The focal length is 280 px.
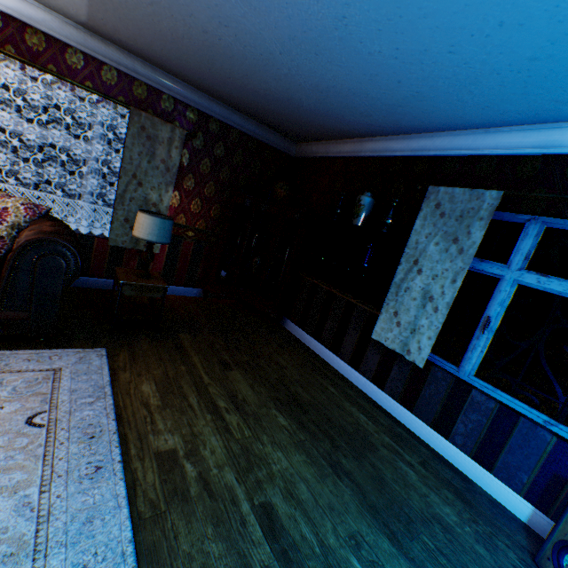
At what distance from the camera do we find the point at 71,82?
337 cm

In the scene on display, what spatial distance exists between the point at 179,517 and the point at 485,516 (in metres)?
2.40

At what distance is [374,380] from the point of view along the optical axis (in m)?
3.60

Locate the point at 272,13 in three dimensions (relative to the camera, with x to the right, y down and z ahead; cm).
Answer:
(-8, -203, 213)

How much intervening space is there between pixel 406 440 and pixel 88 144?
5.31 m

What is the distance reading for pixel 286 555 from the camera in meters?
1.61

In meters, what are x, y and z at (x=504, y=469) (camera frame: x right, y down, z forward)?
(1.95, 1.63, 2.51)

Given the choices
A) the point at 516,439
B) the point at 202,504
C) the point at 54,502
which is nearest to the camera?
the point at 54,502

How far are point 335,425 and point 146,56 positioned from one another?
4.83 metres

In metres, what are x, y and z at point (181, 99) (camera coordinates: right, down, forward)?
(-1.48, -2.66, 4.10)

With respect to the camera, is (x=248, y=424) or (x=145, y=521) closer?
(x=145, y=521)

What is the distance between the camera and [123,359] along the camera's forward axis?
2.86 meters

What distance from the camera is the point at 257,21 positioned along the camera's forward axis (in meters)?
2.27

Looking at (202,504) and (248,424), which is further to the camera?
(248,424)

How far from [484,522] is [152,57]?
229 inches

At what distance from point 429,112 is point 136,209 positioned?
3.91m

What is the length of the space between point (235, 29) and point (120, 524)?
11.9 ft

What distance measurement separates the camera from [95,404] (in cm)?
218

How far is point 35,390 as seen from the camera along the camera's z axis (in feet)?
7.02

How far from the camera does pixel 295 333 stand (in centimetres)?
486

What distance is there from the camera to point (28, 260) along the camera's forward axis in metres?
2.43

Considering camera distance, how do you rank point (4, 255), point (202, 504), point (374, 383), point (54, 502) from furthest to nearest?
point (374, 383), point (4, 255), point (202, 504), point (54, 502)

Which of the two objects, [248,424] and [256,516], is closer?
[256,516]
